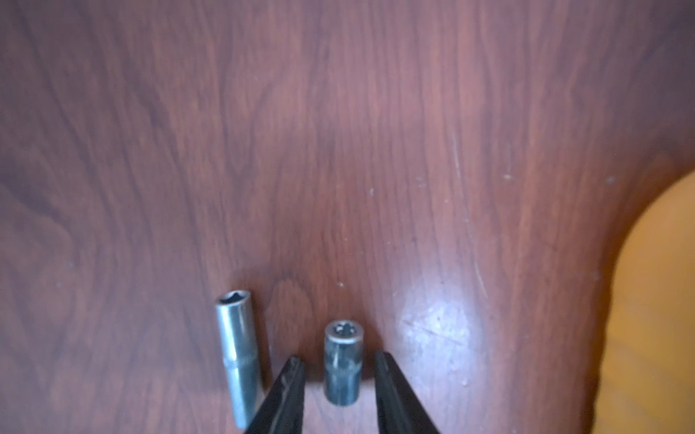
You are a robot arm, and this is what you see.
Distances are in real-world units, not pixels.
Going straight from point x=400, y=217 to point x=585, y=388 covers 10.5cm.
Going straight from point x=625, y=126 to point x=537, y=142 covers 3.0cm.
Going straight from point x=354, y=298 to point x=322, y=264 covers 1.8cm.
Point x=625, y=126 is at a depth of 8.4cm.
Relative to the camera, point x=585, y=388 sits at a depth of 10.1cm.
